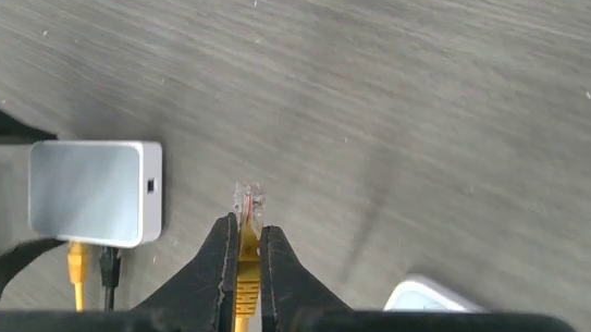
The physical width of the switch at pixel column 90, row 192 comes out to 0.072 m.
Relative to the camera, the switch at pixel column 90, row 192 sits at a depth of 0.327 m.
